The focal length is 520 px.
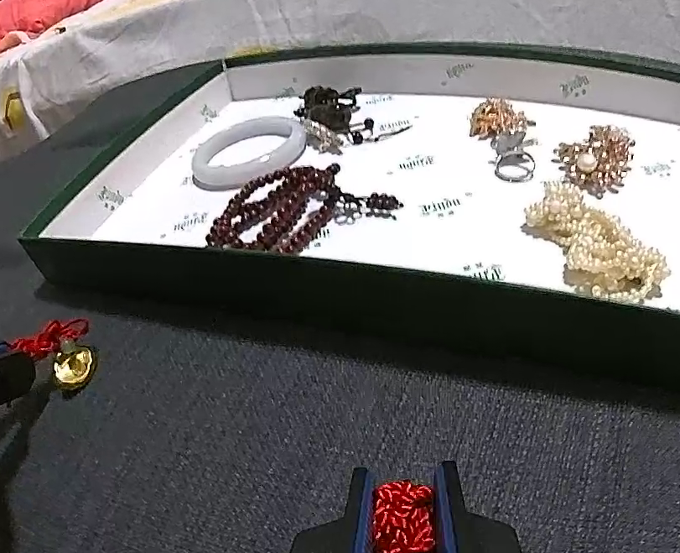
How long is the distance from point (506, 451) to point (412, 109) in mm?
229

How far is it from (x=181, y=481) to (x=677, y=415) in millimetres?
160

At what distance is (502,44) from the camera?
1.377 feet

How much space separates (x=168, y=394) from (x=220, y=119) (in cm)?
23.8

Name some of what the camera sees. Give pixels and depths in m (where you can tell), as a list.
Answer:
- green tray (399, 298): 0.155 m
- pale bangle (252, 151)
- gold bell-like charm (74, 369): 0.190 m

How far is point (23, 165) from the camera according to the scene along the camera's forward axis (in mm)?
429

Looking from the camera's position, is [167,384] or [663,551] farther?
[167,384]

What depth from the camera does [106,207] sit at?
0.931ft

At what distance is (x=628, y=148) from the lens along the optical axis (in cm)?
22.5

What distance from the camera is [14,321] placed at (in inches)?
9.40

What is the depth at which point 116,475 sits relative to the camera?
15.7 cm

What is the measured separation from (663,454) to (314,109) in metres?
0.265

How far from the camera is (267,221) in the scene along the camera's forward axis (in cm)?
24.2

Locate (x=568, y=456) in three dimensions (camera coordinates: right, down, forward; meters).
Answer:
(0.065, 0.051, 0.131)

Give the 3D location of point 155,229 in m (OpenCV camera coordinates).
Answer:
(-0.098, -0.027, 0.262)

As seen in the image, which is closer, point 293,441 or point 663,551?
point 663,551

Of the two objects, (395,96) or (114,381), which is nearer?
(114,381)

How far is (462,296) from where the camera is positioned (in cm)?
14.4
